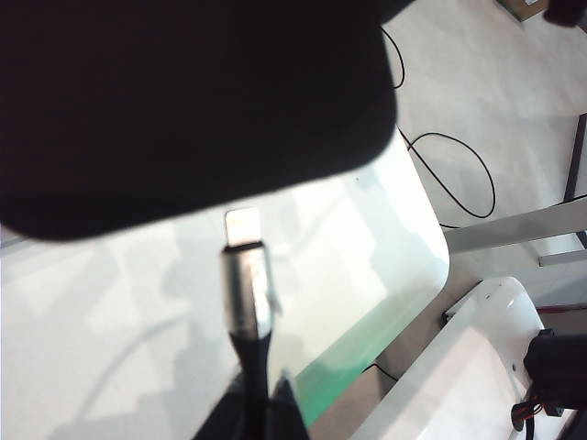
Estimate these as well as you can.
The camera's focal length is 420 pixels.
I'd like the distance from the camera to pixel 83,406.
21.2 cm
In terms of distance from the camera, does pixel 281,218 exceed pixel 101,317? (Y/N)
Y
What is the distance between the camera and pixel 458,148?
168.2 cm
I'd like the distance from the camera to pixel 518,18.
253.8 cm
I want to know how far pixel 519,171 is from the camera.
198.8 cm
